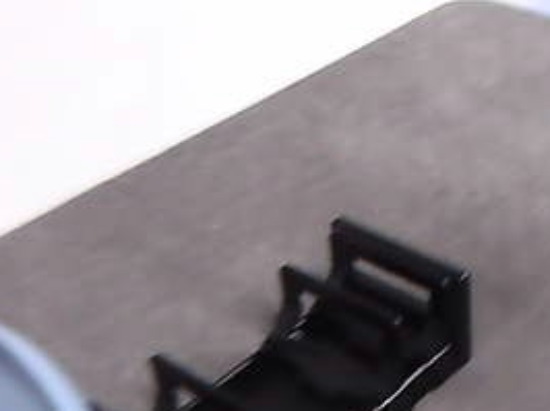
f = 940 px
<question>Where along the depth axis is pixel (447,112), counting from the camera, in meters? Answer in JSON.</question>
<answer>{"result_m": 0.965}</answer>
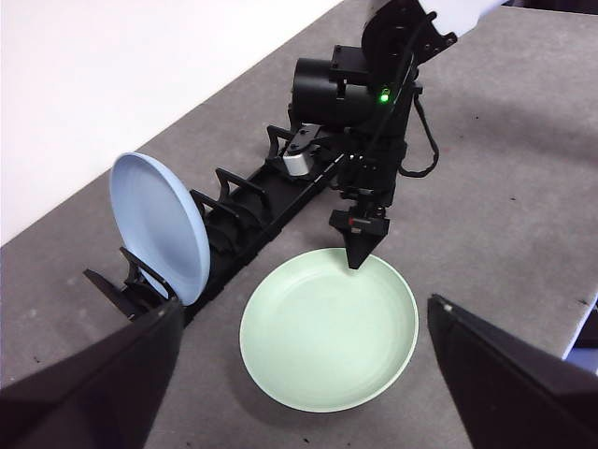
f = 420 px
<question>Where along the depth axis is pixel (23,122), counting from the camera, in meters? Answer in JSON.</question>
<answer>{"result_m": 0.695}</answer>
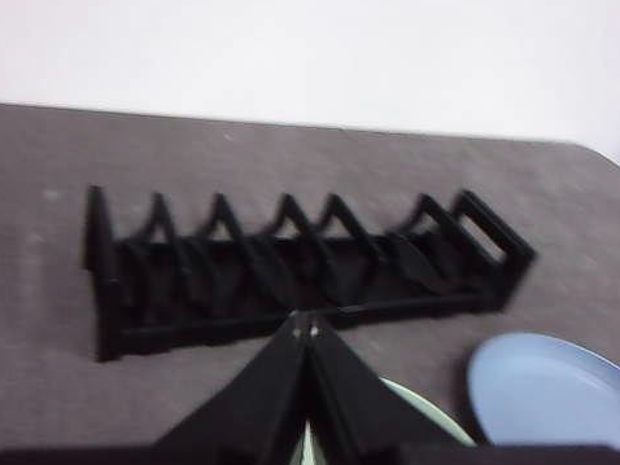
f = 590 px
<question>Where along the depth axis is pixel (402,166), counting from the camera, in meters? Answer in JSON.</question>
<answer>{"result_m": 0.856}</answer>
